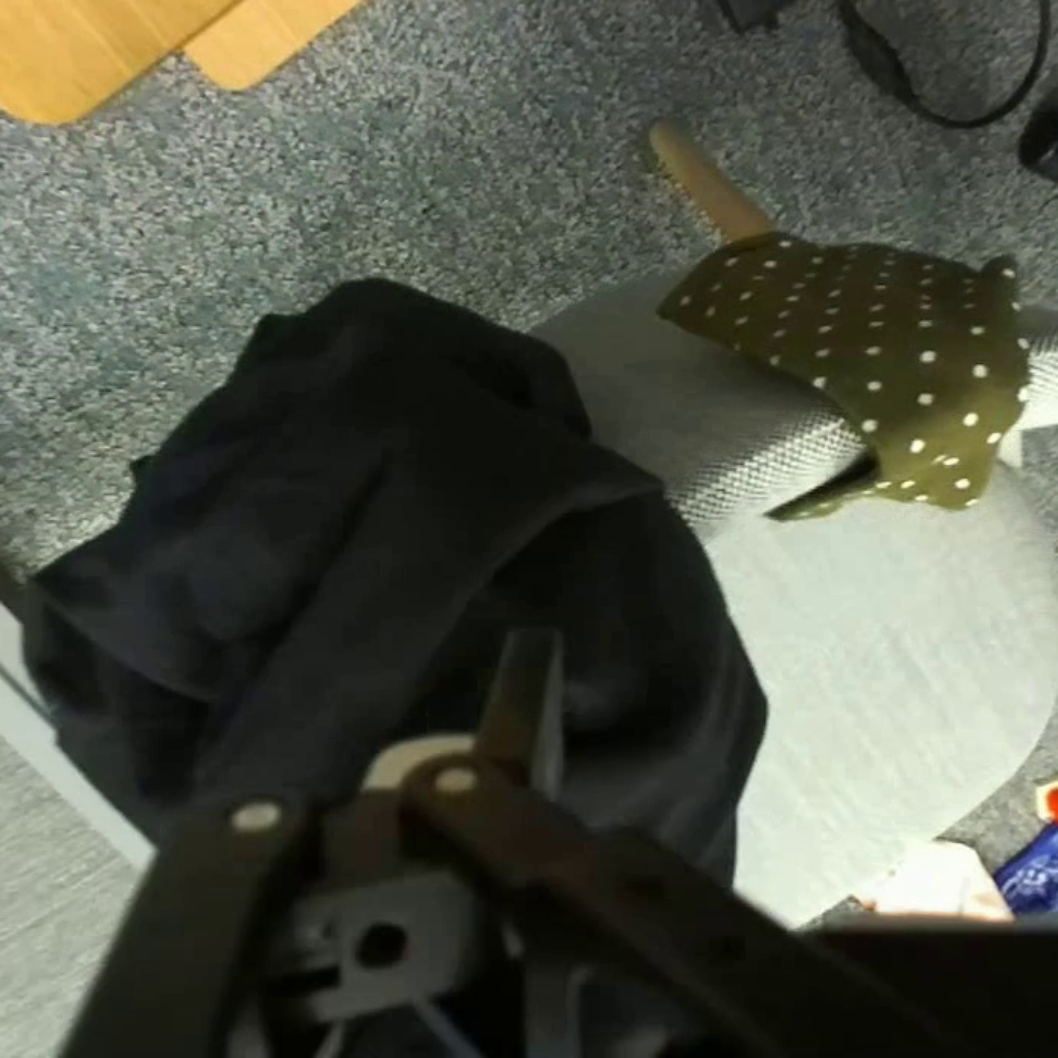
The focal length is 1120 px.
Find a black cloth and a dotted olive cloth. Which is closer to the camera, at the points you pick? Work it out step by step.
Black cloth: pixel (386, 511), depth ≈ 26.3 cm
Dotted olive cloth: pixel (874, 320), depth ≈ 34.6 cm
Depths: 26.3 < 34.6
Closer to the camera: black cloth
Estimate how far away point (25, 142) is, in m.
0.960
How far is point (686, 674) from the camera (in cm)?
29.2
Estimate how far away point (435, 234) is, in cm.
106.9
